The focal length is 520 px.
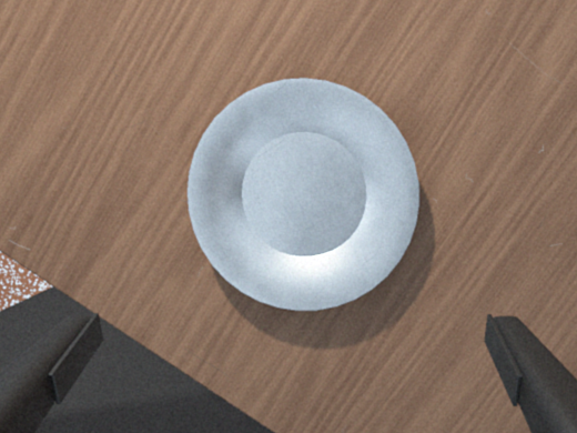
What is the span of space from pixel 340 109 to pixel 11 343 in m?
0.75

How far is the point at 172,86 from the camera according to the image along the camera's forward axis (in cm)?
34.1

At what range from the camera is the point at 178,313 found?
1.194ft

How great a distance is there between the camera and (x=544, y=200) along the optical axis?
31.4 centimetres

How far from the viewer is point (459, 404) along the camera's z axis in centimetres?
34.2

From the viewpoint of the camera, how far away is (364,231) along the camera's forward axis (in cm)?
32.8

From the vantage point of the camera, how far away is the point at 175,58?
0.34m

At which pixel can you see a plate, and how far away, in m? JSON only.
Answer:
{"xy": [303, 194], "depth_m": 0.334}

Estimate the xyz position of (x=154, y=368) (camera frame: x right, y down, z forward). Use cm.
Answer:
(-24.4, 27.8, 98.4)

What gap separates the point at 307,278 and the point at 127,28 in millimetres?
199

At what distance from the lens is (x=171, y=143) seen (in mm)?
347

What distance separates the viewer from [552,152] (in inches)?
12.19

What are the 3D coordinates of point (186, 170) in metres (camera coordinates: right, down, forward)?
(-0.067, -0.031, 0.348)
